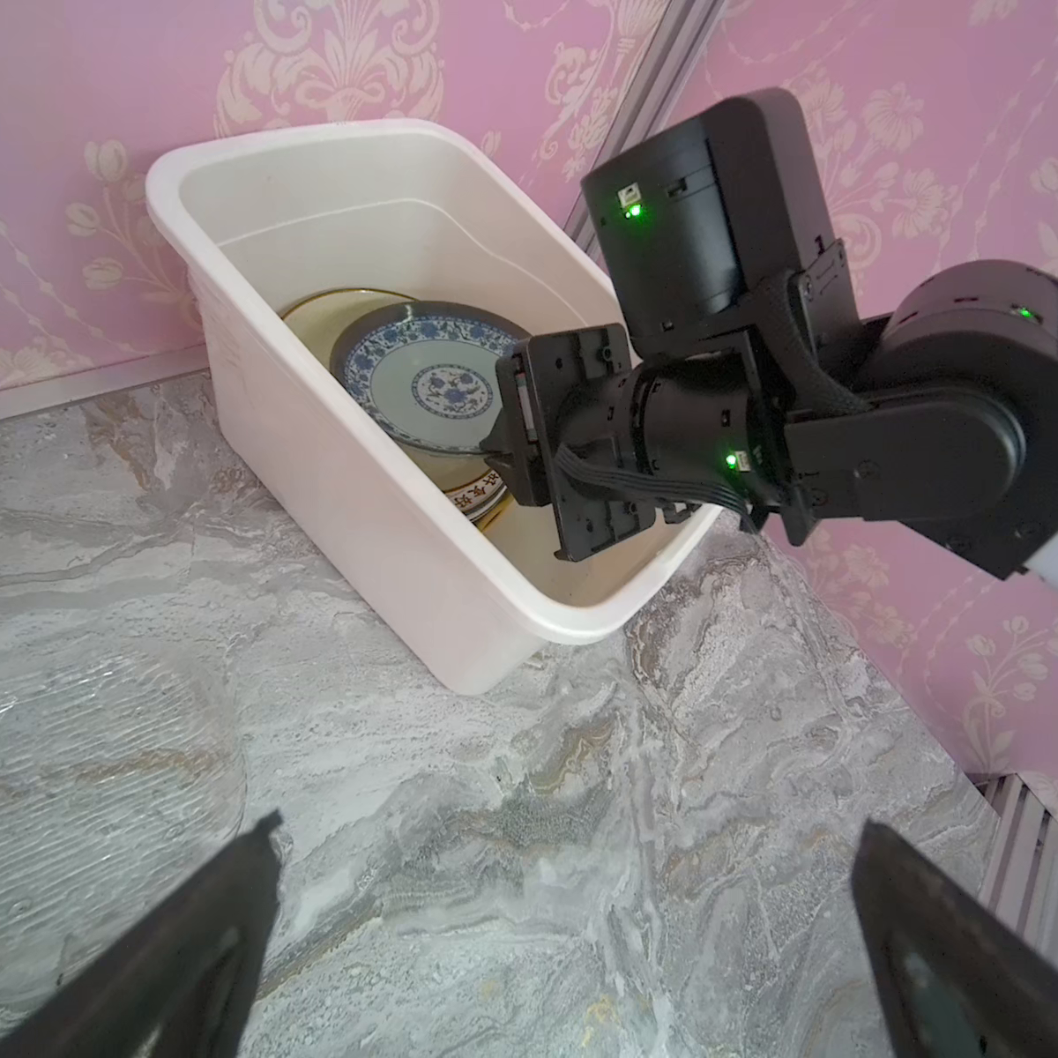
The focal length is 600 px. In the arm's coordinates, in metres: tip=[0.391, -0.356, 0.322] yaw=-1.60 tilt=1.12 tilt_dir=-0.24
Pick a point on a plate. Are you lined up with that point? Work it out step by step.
Plate: pixel (416, 354)
Spot straight below the gripper: (327, 938)
Error right in the image: about -0.021 m (measured parallel to the ground, though from here the point appears right of the landing spot)
Error up in the image: about 0.312 m
Image right, in the arm's axes = (cos(yaw), sin(yaw)) = (cos(-1.60), sin(-1.60)) = (-0.029, -1.000)
Image up, in the arm's axes = (-sin(yaw), cos(yaw)) = (1.000, -0.029)
Move = error right * image right + error up * image up = -0.021 * (-0.029, -1.000) + 0.312 * (1.000, -0.029) = (0.313, 0.012) m
Target = tip + move = (0.391, -0.356) + (0.313, 0.012) = (0.704, -0.344) m
Distance to move = sqrt(0.313^2 + 0.012^2) = 0.313 m
Lined up (within 0.02 m)? 0.313 >= 0.02, so no
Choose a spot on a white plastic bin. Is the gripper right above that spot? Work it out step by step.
White plastic bin: pixel (293, 214)
Spot straight below the gripper: (327, 938)
Error right in the image: about -0.115 m
Error up in the image: about 0.360 m
Image right, in the arm's axes = (cos(yaw), sin(yaw)) = (cos(-1.60), sin(-1.60)) = (-0.029, -1.000)
Image up, in the arm's axes = (-sin(yaw), cos(yaw)) = (1.000, -0.029)
Move = error right * image right + error up * image up = -0.115 * (-0.029, -1.000) + 0.360 * (1.000, -0.029) = (0.363, 0.105) m
Target = tip + move = (0.391, -0.356) + (0.363, 0.105) = (0.754, -0.251) m
Distance to move = sqrt(0.363^2 + 0.105^2) = 0.378 m
Lined up (within 0.02 m)? 0.378 >= 0.02, so no
